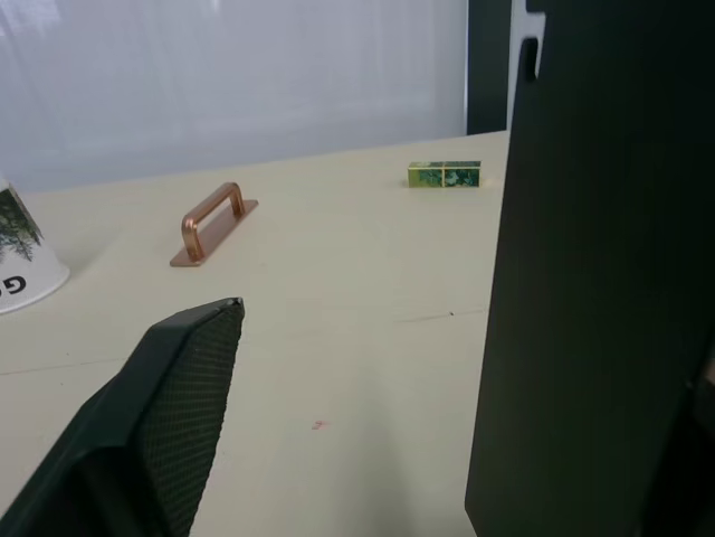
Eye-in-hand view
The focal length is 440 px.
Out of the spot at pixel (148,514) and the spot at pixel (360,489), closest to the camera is the spot at pixel (148,514).
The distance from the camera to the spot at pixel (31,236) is 0.335 m.
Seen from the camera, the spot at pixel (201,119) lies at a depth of 0.720 m.
